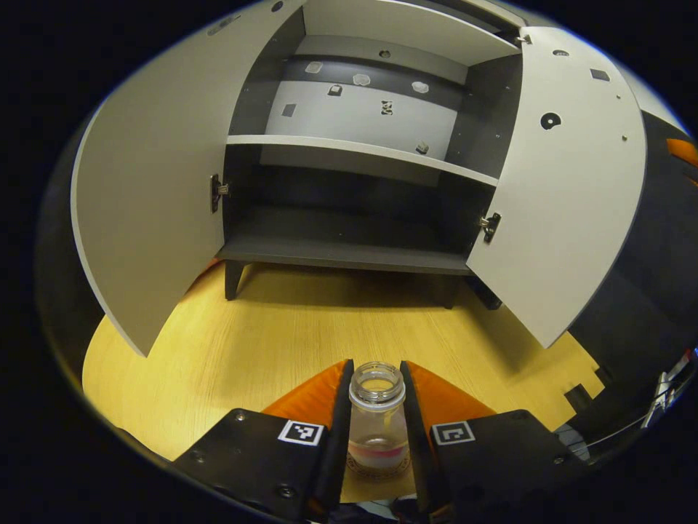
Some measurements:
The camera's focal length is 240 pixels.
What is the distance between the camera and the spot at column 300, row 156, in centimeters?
50.5 cm.

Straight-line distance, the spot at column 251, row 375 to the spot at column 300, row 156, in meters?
About 0.522 m, straight-line.

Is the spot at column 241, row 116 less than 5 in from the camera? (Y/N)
N

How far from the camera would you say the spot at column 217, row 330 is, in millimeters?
It's about 332 mm away.

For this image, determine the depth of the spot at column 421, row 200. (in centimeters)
58.3 cm, roughly.

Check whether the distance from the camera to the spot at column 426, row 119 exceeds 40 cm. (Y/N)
Y

